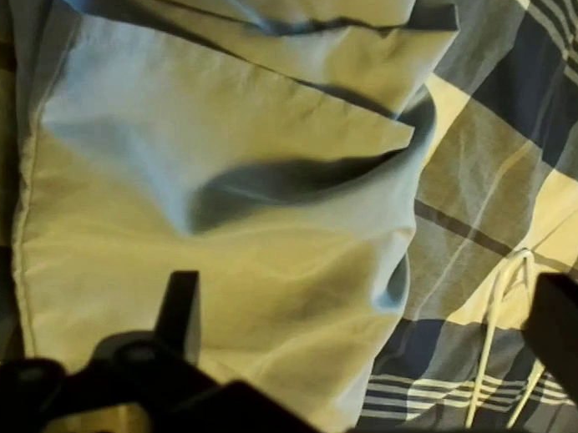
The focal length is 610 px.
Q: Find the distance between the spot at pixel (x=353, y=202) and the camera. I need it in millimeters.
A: It's about 283 mm away.
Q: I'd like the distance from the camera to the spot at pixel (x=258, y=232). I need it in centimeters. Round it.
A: I'd estimate 26 cm.
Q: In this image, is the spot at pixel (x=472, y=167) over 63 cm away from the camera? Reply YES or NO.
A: NO
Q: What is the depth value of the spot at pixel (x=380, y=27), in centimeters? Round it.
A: Maybe 28 cm.
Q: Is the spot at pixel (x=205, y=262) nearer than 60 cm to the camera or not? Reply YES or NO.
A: YES
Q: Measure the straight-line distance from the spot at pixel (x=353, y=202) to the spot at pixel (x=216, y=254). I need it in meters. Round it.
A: Somewhere around 0.07 m.
